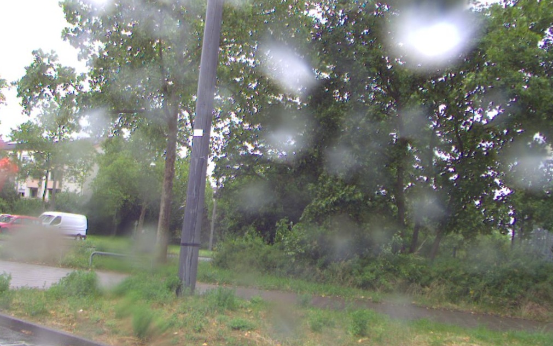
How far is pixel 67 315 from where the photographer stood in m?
7.64

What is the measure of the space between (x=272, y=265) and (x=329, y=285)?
403 cm

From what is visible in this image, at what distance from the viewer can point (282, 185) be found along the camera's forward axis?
31676 millimetres

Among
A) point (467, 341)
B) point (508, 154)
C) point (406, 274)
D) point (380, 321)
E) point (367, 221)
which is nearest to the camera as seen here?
point (467, 341)

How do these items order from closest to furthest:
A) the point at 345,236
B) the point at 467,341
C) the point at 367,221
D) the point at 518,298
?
1. the point at 467,341
2. the point at 518,298
3. the point at 367,221
4. the point at 345,236

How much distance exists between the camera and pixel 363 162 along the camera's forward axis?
17319mm

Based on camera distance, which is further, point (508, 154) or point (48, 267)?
point (508, 154)

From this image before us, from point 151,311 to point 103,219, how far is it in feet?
229

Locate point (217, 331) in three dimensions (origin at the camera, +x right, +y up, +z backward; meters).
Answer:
(-0.83, -2.16, -7.45)

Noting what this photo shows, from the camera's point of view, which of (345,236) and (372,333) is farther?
(345,236)

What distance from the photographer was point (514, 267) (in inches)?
554

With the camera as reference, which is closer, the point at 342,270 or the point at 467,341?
the point at 467,341

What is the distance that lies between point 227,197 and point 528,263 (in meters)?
21.1

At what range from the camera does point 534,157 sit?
17.0 metres

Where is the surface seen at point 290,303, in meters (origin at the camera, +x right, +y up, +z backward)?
(0.30, -2.64, -11.29)

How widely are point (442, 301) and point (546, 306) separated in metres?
2.32

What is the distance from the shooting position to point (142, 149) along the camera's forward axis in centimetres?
6587

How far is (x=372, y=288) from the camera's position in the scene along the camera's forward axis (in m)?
15.4

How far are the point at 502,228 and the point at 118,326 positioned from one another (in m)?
11.9

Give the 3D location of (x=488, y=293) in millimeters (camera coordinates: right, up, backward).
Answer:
(5285, -2945, -14014)

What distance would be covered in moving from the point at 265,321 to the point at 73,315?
2.95m

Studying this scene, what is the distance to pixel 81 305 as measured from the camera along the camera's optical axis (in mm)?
7505

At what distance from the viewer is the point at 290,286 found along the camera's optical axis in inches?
576
